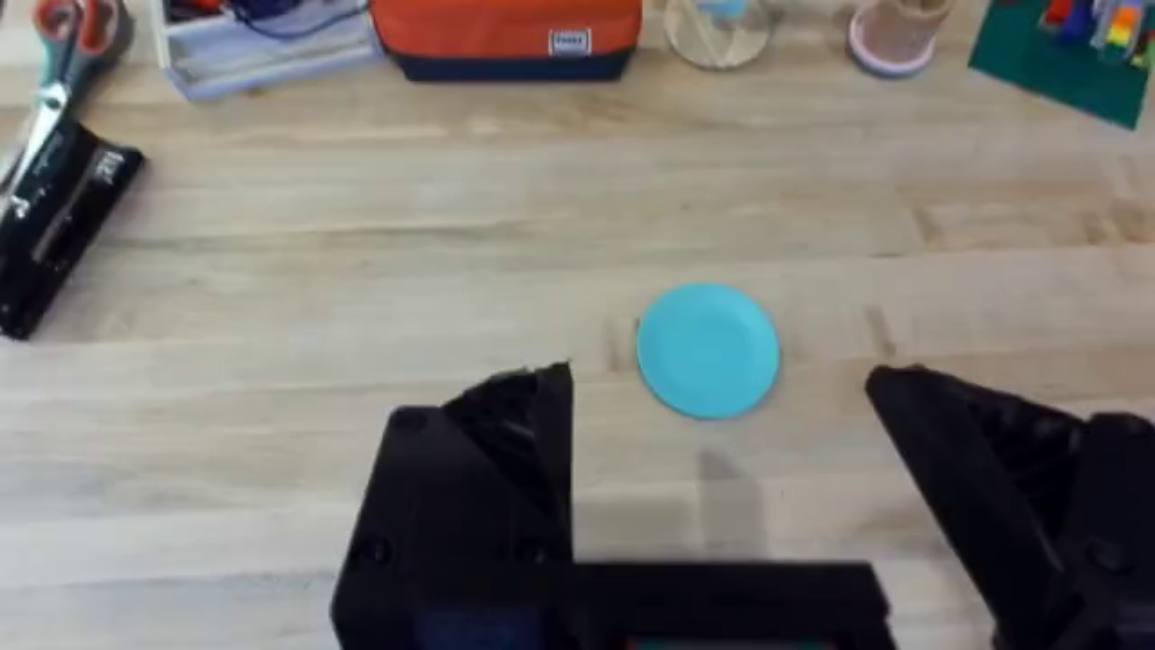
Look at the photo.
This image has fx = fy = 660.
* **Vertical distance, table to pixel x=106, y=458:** 0 in.
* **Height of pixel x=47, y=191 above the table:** 2 in.
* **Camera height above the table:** 20 in.
